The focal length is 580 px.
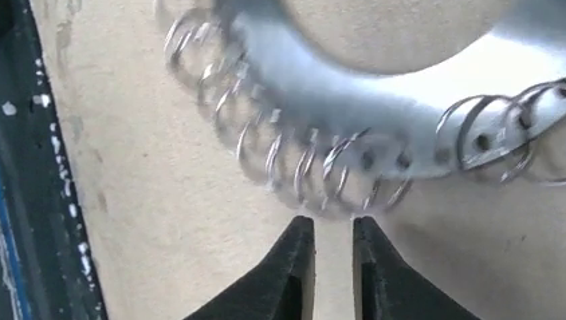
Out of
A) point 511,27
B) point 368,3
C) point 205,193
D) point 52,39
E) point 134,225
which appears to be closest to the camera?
point 511,27

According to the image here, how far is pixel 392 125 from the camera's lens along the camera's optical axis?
15.6cm

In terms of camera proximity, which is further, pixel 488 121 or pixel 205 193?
pixel 205 193

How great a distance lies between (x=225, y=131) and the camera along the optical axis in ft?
0.657

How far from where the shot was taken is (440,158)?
147mm

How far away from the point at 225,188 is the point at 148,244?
0.052 metres

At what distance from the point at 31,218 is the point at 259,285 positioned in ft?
0.729

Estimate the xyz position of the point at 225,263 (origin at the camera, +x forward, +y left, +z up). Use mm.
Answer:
(206, 19, -36)

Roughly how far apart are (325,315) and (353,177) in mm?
45

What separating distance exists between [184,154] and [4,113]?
129 millimetres

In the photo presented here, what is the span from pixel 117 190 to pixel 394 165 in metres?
0.133

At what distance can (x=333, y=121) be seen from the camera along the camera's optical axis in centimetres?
17.0

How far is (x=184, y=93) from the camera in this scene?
213 millimetres

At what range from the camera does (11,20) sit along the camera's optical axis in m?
0.284

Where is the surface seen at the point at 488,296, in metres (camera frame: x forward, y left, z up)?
(0.142, -0.052, -0.034)

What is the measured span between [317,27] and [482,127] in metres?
0.058

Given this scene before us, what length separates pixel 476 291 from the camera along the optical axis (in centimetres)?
14.4

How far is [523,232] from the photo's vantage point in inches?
5.29

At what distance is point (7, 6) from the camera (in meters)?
0.283

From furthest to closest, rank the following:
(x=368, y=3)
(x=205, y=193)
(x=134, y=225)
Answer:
(x=134, y=225), (x=205, y=193), (x=368, y=3)

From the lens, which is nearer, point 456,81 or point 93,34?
point 456,81

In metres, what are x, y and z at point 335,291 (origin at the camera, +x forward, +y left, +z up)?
(0.174, -0.016, -0.040)

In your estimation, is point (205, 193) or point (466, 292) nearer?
point (466, 292)
